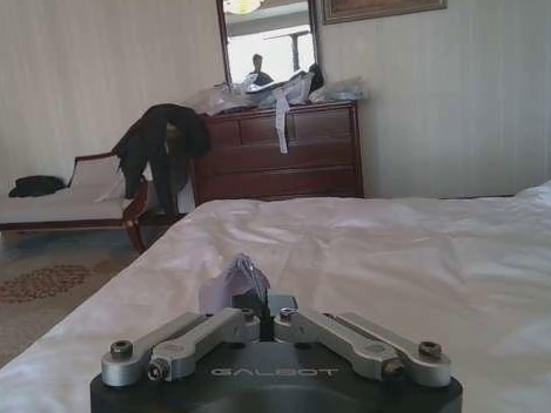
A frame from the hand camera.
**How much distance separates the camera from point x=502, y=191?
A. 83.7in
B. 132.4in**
B. 132.4in

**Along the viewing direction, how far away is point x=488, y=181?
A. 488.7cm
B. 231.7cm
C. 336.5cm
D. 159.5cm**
C. 336.5cm

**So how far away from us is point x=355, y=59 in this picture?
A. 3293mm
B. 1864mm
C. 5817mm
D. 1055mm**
A. 3293mm

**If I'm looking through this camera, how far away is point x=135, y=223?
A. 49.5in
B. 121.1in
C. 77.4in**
B. 121.1in

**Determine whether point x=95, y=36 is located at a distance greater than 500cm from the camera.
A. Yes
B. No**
B. No

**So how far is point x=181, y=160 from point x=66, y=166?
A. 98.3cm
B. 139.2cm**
B. 139.2cm

